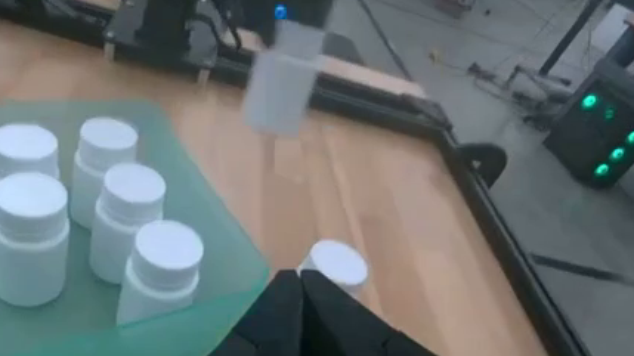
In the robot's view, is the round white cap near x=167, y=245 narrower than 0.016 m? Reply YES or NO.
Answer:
NO
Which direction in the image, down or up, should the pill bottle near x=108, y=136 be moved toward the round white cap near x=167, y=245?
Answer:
Down
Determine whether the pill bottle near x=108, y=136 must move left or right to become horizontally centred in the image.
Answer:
Right
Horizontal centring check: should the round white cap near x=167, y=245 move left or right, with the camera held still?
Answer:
Right
